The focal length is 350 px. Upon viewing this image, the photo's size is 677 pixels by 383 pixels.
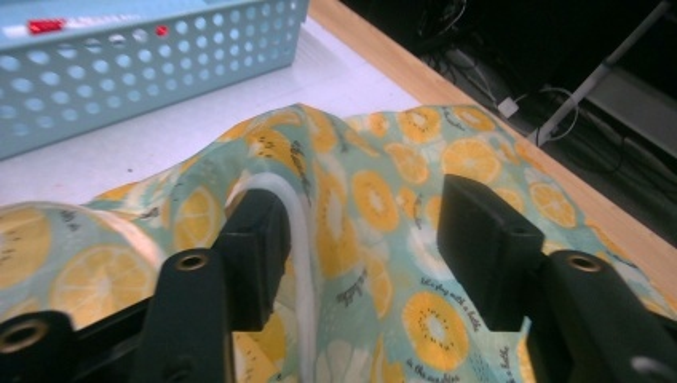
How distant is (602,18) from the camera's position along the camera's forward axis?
1.24m

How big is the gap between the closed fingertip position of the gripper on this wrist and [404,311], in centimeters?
13.3

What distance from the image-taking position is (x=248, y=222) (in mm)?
77

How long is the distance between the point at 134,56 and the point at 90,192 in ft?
0.33

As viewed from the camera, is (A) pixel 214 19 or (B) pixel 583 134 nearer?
(A) pixel 214 19

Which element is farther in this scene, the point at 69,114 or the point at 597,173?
the point at 597,173

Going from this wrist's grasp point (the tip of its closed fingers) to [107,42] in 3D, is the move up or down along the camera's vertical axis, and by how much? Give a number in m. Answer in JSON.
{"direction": "up", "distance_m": 0.103}

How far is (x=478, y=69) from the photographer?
1.76 metres

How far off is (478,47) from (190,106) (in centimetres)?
186.8

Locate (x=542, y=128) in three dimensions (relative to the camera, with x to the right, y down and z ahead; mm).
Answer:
(864, -266, 1460)

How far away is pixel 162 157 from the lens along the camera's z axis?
0.26 m

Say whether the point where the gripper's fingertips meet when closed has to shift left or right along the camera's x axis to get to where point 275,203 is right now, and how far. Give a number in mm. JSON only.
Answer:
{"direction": "left", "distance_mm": 25}

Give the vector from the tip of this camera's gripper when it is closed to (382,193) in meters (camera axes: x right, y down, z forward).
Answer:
(0.025, -0.005, 0.152)

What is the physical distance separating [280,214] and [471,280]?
5.1 cm

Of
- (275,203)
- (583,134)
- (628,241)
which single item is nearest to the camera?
(275,203)

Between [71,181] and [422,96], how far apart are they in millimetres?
340

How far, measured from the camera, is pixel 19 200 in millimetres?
222

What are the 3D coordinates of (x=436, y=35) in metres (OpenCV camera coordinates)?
(0.477, -0.750, 1.668)

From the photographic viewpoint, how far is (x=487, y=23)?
171.5 cm

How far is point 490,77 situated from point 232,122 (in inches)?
68.98

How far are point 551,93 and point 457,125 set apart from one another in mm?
1452

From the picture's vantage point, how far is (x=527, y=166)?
323mm

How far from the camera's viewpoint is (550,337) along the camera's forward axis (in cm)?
6.5

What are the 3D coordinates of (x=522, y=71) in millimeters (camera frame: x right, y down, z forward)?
(852, -554, 1588)

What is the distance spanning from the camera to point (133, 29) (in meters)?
0.23

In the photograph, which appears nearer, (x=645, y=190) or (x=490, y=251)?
(x=490, y=251)

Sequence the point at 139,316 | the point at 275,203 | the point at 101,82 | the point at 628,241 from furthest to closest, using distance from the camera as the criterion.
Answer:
the point at 628,241 > the point at 101,82 > the point at 275,203 > the point at 139,316
